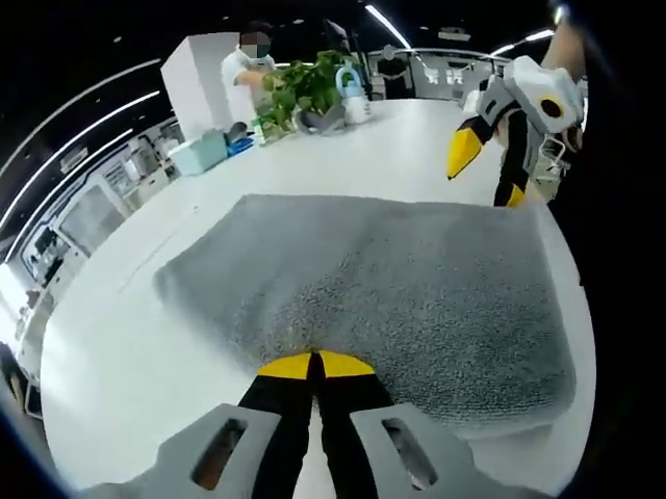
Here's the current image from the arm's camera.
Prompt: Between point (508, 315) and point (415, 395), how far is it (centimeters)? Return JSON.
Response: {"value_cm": 7.2}

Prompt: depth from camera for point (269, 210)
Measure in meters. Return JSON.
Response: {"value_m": 0.245}

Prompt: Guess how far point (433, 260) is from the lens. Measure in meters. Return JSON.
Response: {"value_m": 0.141}

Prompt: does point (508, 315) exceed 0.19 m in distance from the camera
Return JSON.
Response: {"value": false}

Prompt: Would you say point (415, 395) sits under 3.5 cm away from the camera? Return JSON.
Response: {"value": false}

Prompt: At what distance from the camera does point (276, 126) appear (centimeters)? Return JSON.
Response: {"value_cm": 65.8}

